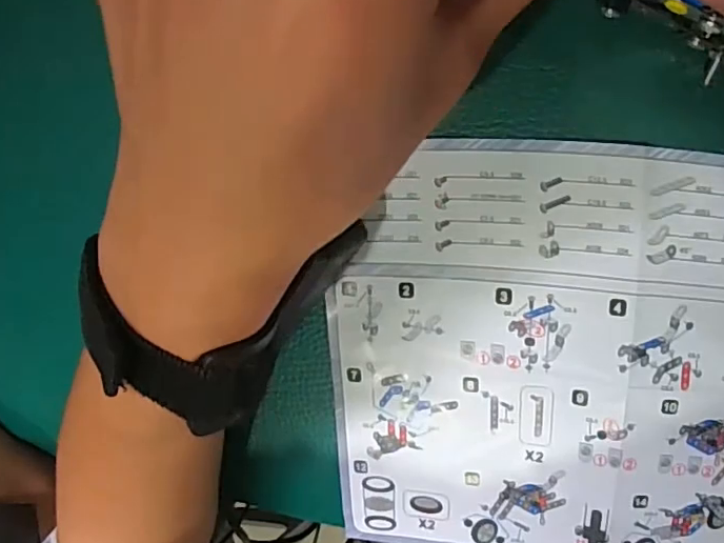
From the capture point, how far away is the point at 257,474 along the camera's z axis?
29.2 cm

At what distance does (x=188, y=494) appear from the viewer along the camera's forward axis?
242 mm

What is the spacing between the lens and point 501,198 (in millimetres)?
223

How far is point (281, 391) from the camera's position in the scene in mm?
272

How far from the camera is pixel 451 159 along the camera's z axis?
0.228 meters

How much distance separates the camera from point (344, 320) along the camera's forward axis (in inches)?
10.02

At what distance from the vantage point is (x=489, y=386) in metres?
0.238

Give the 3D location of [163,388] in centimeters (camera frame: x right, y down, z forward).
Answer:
(-5.7, 3.1, 17.7)

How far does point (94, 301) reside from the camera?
0.183 m

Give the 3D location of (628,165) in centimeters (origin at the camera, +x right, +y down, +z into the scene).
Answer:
(8.7, -3.9, 20.3)

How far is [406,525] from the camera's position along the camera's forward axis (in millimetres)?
265
